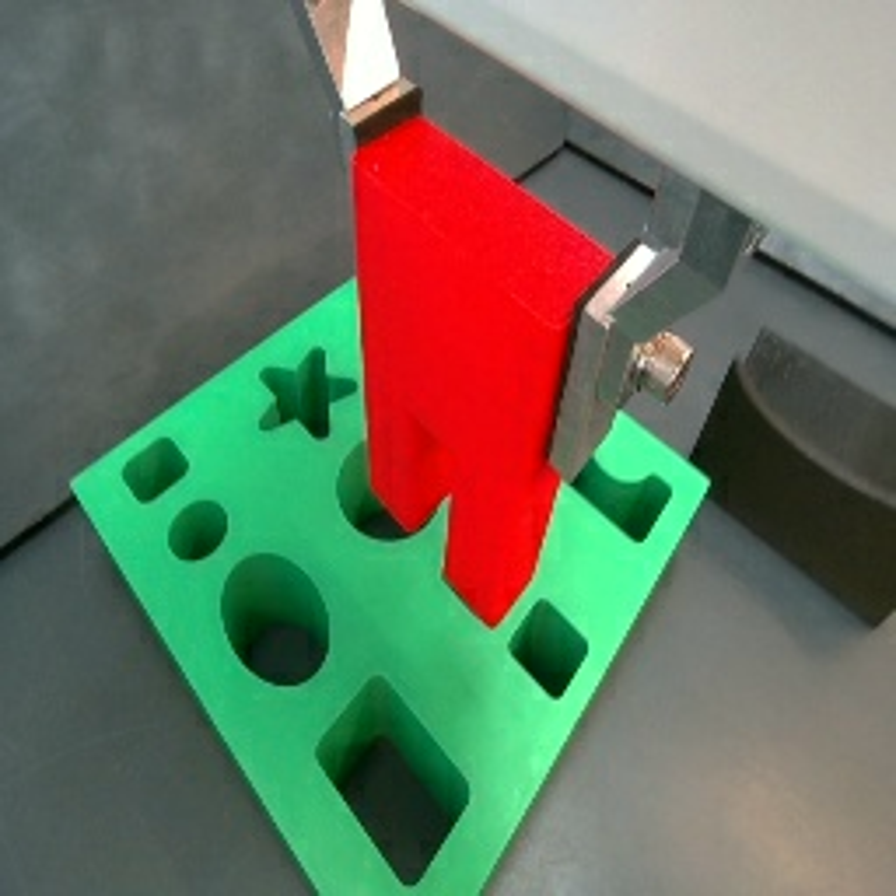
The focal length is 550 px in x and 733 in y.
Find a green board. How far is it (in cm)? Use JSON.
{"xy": [243, 519], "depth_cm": 26.2}
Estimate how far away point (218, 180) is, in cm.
36.7
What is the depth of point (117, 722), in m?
0.260
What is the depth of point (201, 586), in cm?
24.2
